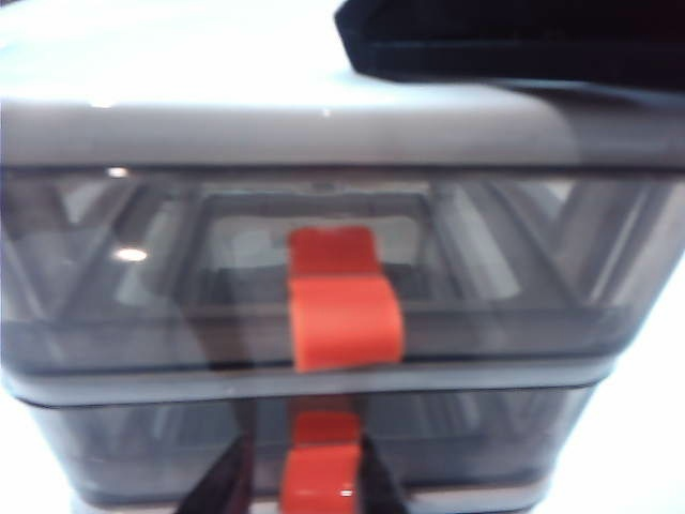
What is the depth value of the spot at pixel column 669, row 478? It's about 0.190 m away.
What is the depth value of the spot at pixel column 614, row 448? It's about 0.201 m away.
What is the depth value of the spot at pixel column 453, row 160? It's about 0.072 m away.
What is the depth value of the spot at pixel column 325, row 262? It's about 0.084 m away.
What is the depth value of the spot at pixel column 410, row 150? It's about 0.070 m away.
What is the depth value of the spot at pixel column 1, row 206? It's about 0.070 m away.
